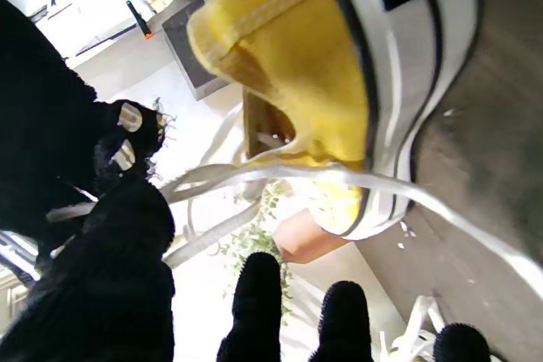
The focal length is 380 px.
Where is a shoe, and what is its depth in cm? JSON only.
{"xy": [338, 27], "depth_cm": 9.1}
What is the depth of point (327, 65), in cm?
9.6
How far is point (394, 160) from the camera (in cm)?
14.8
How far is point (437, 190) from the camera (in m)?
0.180
